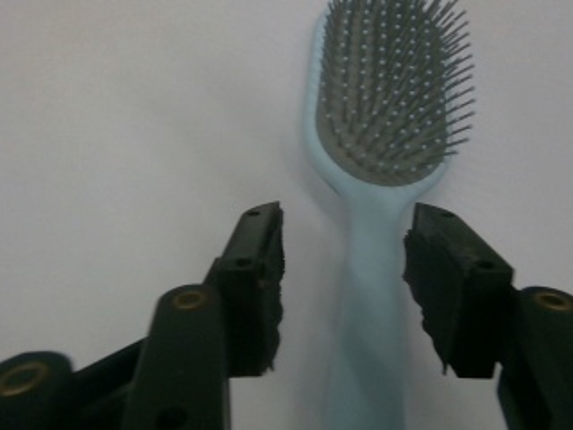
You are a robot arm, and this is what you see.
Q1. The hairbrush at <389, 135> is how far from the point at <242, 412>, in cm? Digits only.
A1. 12.8

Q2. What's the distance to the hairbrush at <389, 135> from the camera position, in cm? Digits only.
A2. 16.5

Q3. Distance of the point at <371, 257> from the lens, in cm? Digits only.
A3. 14.9

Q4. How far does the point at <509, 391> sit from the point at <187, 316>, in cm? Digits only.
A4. 6.0

